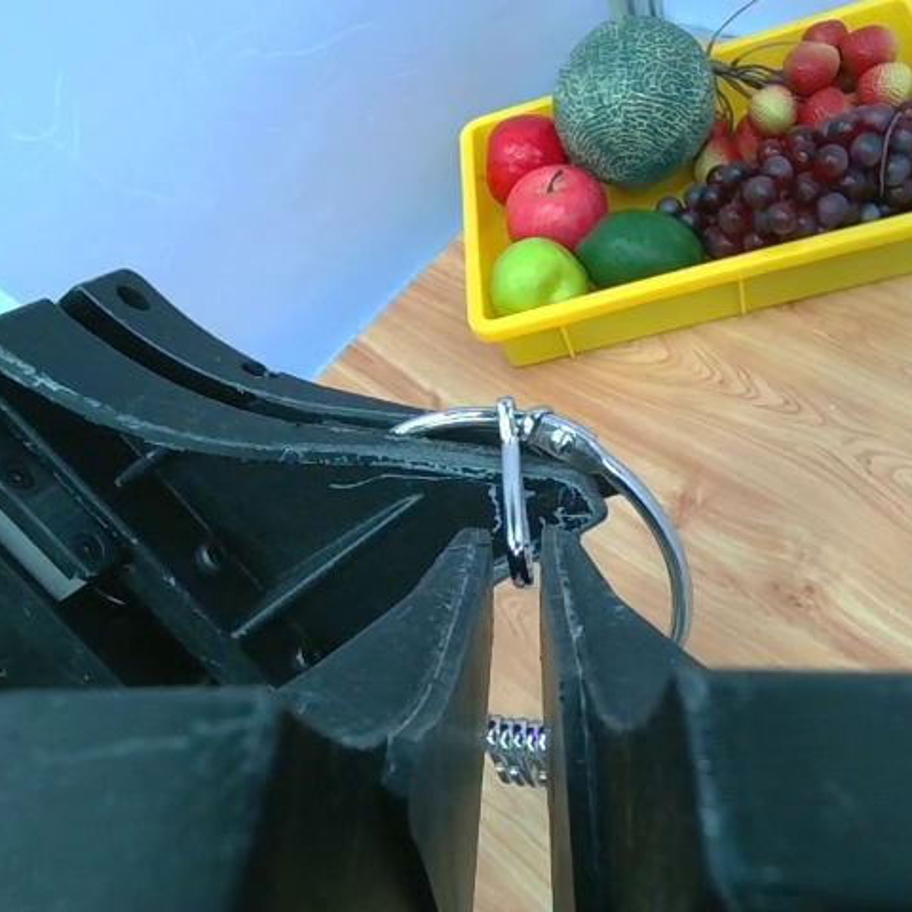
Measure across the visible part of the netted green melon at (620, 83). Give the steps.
Actual span ≈ 11.7 cm
Endpoints: (574, 47), (701, 147)
Span in the image = √((701 − 574)² + (147 − 47)²) = 162 px
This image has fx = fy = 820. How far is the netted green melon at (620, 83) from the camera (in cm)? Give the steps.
Depth = focal length × actual span / span in the image = 820 × 11.7 / 162 = 59.2 cm
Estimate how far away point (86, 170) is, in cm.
52.9
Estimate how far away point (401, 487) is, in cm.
16.1
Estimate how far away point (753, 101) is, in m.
0.602
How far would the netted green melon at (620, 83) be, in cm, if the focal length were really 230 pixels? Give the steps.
Depth = focal length × actual span / span in the image = 230 × 11.7 / 162 = 16.6 cm
